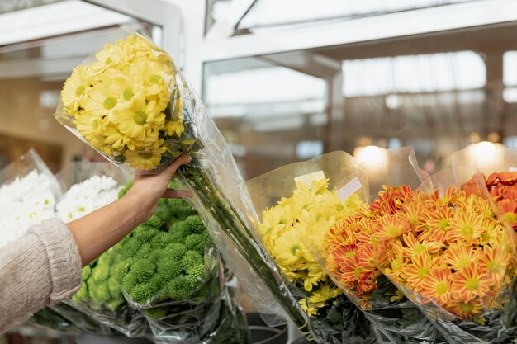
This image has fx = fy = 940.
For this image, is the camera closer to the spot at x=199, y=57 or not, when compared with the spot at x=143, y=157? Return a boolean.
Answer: False
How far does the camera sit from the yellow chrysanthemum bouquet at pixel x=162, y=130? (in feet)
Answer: 4.6
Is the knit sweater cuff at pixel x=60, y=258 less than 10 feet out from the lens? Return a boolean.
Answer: True
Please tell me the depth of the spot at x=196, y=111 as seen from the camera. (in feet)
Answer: 4.9
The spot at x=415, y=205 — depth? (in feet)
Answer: 4.2
